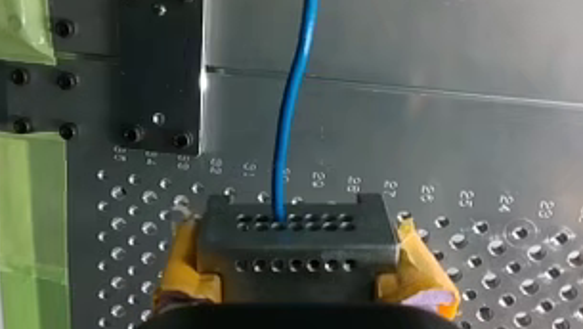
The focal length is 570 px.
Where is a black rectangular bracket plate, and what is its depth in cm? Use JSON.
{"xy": [159, 2], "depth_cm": 31.0}
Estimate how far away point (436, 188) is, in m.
0.310
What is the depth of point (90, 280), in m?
0.369
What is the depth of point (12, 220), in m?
0.369
